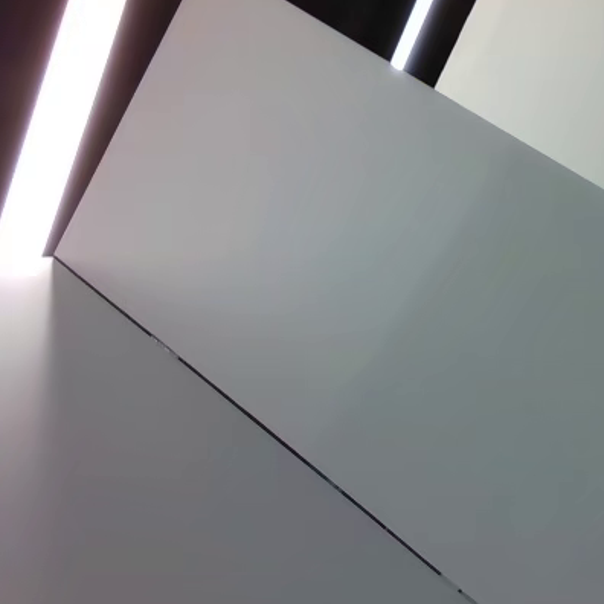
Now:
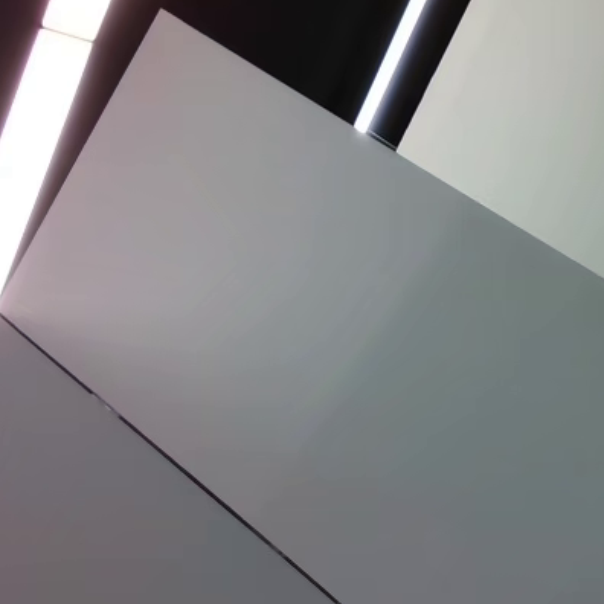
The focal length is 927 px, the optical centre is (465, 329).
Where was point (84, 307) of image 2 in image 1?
[140, 252]
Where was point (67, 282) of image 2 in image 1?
[123, 229]
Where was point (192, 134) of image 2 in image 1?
[239, 80]
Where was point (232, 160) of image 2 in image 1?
[279, 105]
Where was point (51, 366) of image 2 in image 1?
[110, 310]
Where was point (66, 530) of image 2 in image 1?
[134, 464]
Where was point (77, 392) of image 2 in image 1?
[136, 335]
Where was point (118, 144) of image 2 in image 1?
[166, 91]
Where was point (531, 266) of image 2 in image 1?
[577, 205]
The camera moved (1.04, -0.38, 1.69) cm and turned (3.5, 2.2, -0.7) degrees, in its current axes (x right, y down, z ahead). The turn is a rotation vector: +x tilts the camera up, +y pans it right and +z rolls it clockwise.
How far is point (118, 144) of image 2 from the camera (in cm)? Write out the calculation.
Match in image 1: (166, 91)
Lens distortion: small
With the camera's turn undone = (166, 91) rotated by (-3.5, -2.2, 0.7) degrees = (133, 144)
Disparity in x = 133 - 118 = 15 px
Pixels from centre = 133 - 465 = -332 px
Depth = (focal length · move right - pixels from centre · move ahead) / disparity = (927 · 1.04 - (-332) · 1.69) / 15 = (964.08 - (-561.08)) / 15 = 1525.16 / 15 = 101.7 cm
